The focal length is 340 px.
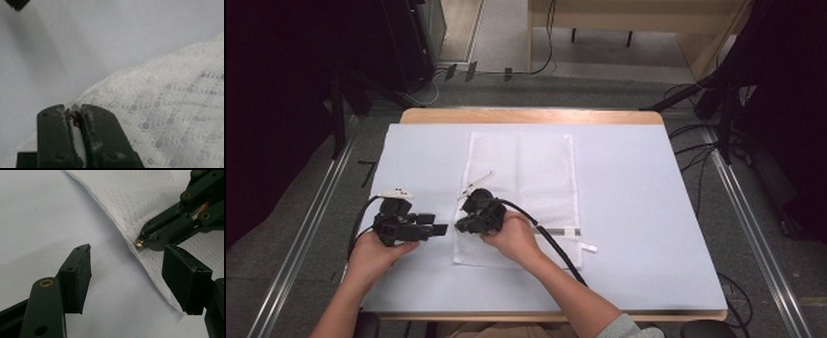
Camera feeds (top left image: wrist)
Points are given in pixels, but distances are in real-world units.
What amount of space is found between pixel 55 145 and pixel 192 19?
0.093 meters

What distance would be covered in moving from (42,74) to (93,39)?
0.087 ft

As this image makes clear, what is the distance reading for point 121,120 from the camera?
0.345 feet

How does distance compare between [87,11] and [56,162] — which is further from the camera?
[87,11]

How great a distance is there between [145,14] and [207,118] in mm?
54

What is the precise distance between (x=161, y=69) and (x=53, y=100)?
44 millimetres

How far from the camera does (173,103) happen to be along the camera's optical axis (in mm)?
110

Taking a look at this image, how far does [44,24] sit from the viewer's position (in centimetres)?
15.7

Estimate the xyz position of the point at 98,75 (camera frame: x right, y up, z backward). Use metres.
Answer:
(-0.006, 0.003, -0.140)

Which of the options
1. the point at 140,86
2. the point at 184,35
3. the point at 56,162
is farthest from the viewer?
the point at 184,35

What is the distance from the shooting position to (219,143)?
119mm

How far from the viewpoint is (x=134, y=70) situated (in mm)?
129

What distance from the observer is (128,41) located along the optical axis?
0.147 meters

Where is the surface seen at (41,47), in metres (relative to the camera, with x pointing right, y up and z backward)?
(-0.032, 0.016, -0.150)

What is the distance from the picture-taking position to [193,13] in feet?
0.489

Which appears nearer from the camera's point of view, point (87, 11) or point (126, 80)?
point (126, 80)

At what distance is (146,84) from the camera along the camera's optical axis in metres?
0.114

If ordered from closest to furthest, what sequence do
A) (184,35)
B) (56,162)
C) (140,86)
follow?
1. (56,162)
2. (140,86)
3. (184,35)

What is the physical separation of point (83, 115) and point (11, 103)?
60 mm

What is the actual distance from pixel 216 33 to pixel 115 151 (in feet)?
0.283

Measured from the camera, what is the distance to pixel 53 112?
3.61 inches

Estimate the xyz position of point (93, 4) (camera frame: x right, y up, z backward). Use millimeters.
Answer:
(-9, 36, -158)
